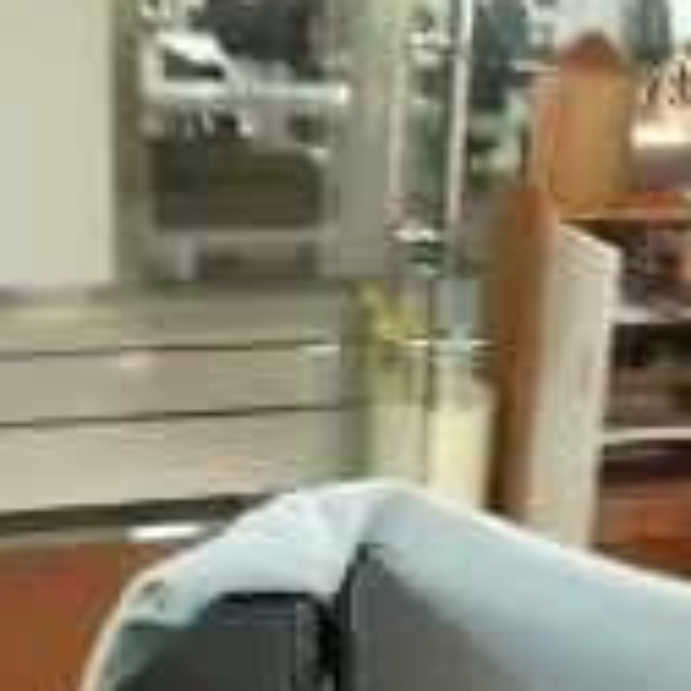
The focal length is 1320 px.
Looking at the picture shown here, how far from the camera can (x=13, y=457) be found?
256.8cm

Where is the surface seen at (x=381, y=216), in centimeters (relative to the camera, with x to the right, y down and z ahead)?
(6.8, -24.7, 254.2)

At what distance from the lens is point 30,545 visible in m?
2.599

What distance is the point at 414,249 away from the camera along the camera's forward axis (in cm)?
254.8

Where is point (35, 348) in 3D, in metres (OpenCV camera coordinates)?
(-0.591, 0.005, 2.514)

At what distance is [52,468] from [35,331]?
11.14 inches

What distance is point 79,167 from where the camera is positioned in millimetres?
2333

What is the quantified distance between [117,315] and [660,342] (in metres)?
1.052

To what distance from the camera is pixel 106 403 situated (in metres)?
2.587

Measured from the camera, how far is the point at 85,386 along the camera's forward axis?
2.568 m

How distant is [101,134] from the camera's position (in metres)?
2.326

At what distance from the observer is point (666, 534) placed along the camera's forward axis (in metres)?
2.589

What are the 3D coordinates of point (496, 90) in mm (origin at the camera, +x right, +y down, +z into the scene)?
(282, -477, 2480)

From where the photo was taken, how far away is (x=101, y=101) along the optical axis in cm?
230.9
